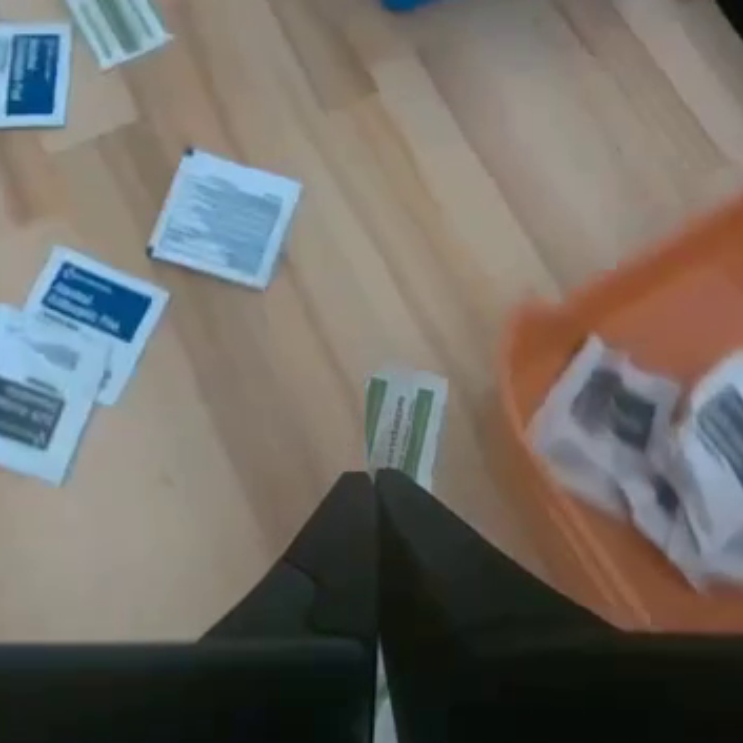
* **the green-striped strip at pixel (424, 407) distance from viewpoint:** 15 centimeters
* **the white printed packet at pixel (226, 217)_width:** 5 centimeters
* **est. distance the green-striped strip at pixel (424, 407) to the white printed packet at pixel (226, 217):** 15 centimeters
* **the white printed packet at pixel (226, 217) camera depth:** 27 centimeters
